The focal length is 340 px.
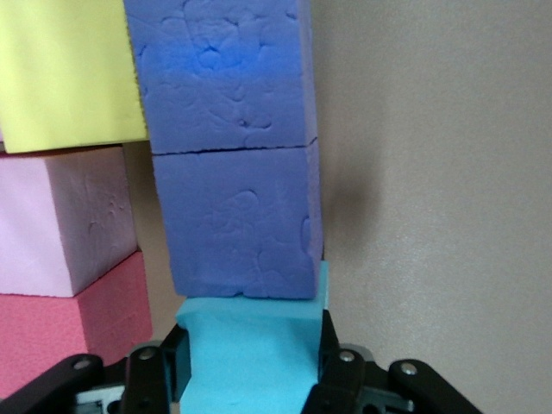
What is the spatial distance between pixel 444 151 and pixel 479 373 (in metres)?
0.124

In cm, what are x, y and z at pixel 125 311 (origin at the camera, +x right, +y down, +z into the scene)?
(-8.4, 5.6, 18.3)

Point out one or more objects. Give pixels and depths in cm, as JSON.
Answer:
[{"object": "light blue block", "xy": [255, 354], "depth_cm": 13.6}]

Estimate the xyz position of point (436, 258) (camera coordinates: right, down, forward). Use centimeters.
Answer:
(8.1, 2.4, 17.1)

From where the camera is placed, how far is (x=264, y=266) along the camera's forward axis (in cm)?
12.8

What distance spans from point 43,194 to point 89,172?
0.083 ft

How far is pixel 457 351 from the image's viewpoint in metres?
0.181

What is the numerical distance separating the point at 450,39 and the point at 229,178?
116mm

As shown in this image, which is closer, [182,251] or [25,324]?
[182,251]

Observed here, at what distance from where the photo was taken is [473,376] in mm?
183

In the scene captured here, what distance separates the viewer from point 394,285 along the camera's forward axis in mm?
179

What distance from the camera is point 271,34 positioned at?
10.6cm

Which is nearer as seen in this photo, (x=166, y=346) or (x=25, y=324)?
(x=166, y=346)

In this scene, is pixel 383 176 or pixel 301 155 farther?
pixel 383 176

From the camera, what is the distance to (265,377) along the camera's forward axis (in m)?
0.139

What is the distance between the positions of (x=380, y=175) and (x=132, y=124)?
11.4cm

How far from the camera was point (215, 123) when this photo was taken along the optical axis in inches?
4.59

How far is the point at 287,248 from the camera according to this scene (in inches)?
4.90
